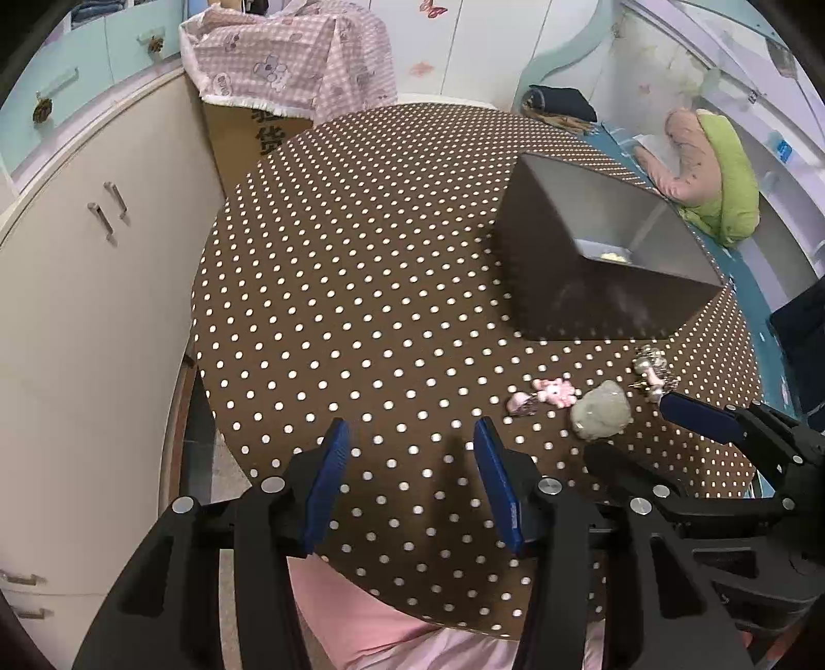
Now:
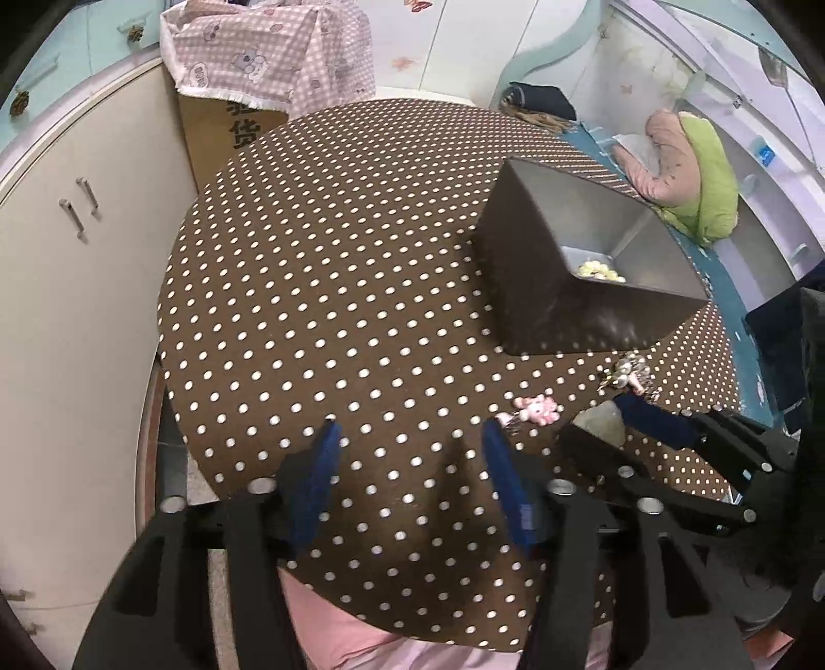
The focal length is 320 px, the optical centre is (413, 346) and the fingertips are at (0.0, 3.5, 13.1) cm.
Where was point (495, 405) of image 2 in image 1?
[513, 387]
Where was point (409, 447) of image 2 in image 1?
[431, 423]
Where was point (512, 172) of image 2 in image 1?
[525, 166]
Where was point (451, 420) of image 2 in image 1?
[472, 399]
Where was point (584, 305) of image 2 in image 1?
[598, 291]
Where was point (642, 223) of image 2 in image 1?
[657, 214]
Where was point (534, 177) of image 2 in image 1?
[547, 170]
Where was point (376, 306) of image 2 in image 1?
[399, 293]
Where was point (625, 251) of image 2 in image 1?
[642, 244]
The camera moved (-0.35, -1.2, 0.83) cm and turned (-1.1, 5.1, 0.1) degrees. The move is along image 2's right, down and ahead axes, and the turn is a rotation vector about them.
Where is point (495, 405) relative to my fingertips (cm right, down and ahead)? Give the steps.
Same point in image 1: (513, 387)
Lens distortion: small
Corrected for the turn = (513, 387) rotated by (1.1, -5.1, -0.1) degrees = (482, 380)
Shift in y = 380 - 405 = -25 px
Pixels from centre = 380 - 346 = 34 px
Depth = (focal length * move down - pixels from centre * move ahead) / shift = (320 * (-1.2) - 34 * 0.83) / (-25) = (-384 - 28.22) / (-25) = -412.22 / (-25) = 16.5 cm
Right of the camera ~ 4.3 cm
Down from the camera ~ 3.2 cm
From the fingertips = (right, down, depth) - fingertips = (4.3, 3.2, 16.5) - (0.0, 3.5, 13.1) = (4.3, -0.3, 3.4) cm
If I closed now, would that point be between the fingertips? no
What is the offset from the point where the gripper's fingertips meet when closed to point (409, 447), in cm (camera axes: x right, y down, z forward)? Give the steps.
Same point in image 1: (431, 423)
Lens distortion: small
Corrected for the turn = (431, 423) rotated by (1.1, -5.1, -0.1) degrees = (403, 416)
Shift in y = 416 - 447 = -31 px
Pixels from centre = 416 - 346 = 70 px
Depth = (focal length * move down - pixels from centre * move ahead) / shift = (320 * (-1.2) - 70 * 0.83) / (-31) = (-384 - 58.1) / (-31) = -442.1 / (-31) = 14.3 cm
Right of the camera ~ -0.2 cm
Down from the camera ~ 4.7 cm
From the fingertips = (right, down, depth) - fingertips = (-0.2, 4.7, 14.3) - (0.0, 3.5, 13.1) = (-0.2, 1.2, 1.2) cm
If I closed now, would that point be between the fingertips? maybe
